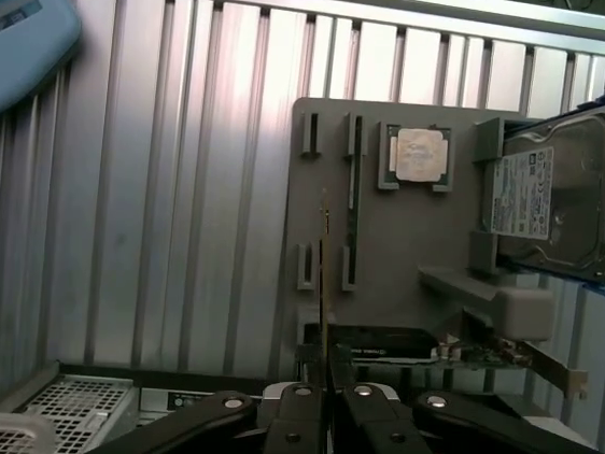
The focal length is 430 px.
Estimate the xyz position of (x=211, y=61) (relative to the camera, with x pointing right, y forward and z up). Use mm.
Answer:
(-77, 357, 140)

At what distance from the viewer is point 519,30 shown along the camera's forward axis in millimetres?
374

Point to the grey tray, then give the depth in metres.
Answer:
(393, 240), 0.362 metres

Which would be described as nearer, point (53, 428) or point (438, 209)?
point (53, 428)

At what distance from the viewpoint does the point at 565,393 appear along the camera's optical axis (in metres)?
0.259

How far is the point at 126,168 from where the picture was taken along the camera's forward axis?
35.3 cm

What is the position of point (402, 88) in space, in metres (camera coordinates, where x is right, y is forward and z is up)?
(0.087, 0.367, 0.120)

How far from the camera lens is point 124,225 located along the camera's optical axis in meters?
0.354

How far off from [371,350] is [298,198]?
0.448 ft

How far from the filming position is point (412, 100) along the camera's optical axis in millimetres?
367

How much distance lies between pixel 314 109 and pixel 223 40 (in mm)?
103

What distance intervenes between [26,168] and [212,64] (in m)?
0.177

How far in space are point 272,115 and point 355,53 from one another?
3.65 inches

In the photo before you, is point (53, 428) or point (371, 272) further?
point (371, 272)

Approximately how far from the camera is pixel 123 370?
35.6 centimetres

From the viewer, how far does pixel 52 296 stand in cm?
35.2

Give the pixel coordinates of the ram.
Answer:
(322, 271)

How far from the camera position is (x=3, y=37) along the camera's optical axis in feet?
1.024

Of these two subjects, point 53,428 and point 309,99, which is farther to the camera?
point 309,99
